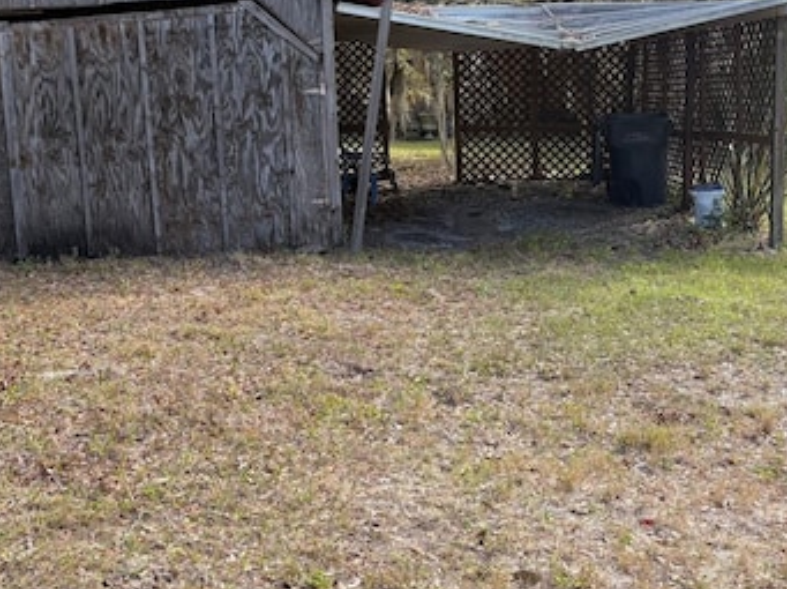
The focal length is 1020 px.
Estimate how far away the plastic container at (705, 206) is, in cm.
821.9
